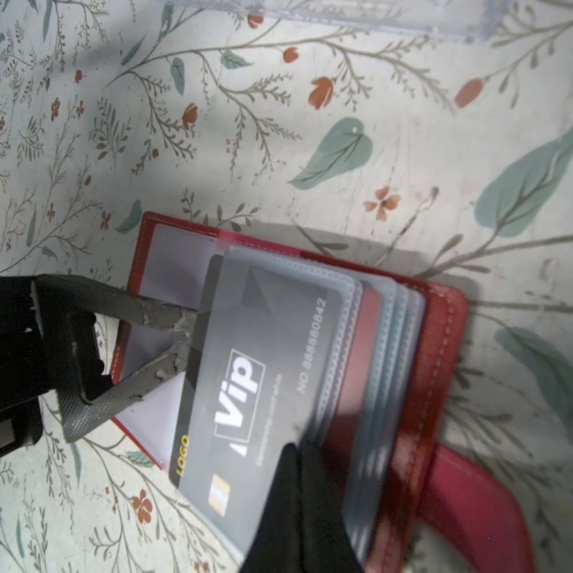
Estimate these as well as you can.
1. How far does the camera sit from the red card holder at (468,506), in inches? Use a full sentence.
The range from the camera to the red card holder at (468,506) is 3.4 in.
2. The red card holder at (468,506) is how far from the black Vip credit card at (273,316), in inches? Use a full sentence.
The distance of the black Vip credit card at (273,316) from the red card holder at (468,506) is about 2.8 in.
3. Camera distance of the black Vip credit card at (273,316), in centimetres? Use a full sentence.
From the lens, the black Vip credit card at (273,316) is about 10.2 cm away.
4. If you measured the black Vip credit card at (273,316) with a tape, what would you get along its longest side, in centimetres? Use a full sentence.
Measured end to end, the black Vip credit card at (273,316) is approximately 8.0 cm.
